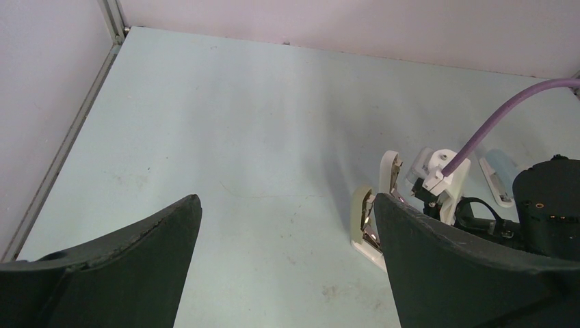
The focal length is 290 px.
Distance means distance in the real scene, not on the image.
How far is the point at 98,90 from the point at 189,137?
0.778ft

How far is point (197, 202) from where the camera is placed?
0.143 metres

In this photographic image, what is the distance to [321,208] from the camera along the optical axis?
45.9 cm

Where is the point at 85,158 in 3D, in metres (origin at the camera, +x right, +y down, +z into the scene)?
(-0.315, -0.010, 0.444)

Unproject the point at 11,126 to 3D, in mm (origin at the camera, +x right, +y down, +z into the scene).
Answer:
(-379, -52, 394)

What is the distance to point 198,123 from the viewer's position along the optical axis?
1.684ft

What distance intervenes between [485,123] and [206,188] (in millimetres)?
363

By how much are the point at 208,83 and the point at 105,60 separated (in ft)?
0.799

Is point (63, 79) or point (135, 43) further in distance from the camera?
point (135, 43)

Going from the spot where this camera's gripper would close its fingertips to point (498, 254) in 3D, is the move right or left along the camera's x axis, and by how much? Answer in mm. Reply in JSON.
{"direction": "right", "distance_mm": 53}

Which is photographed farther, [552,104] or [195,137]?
[552,104]

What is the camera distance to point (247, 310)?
0.364 m

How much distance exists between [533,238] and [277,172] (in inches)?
13.29

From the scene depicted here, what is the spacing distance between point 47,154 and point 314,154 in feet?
1.418

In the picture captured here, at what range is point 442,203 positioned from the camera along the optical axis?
0.278 m

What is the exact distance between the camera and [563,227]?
0.651 ft

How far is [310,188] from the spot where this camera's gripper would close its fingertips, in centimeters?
32.9

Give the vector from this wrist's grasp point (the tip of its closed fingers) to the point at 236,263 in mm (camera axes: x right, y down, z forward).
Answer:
(-72, 115, 244)

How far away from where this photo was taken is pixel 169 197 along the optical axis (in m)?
0.430

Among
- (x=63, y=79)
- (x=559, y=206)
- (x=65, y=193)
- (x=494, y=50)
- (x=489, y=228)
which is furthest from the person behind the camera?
(x=494, y=50)

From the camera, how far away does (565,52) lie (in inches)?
28.85

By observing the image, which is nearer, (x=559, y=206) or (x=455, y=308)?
(x=455, y=308)

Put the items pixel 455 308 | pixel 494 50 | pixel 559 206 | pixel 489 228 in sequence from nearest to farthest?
pixel 455 308, pixel 559 206, pixel 489 228, pixel 494 50

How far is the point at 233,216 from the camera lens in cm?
42.9

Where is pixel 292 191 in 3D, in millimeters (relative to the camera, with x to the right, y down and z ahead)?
(0, 43, 468)

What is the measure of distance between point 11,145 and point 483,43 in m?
0.936

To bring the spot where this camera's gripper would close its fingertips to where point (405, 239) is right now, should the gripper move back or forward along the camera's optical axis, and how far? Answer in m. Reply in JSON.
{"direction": "back", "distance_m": 0.041}
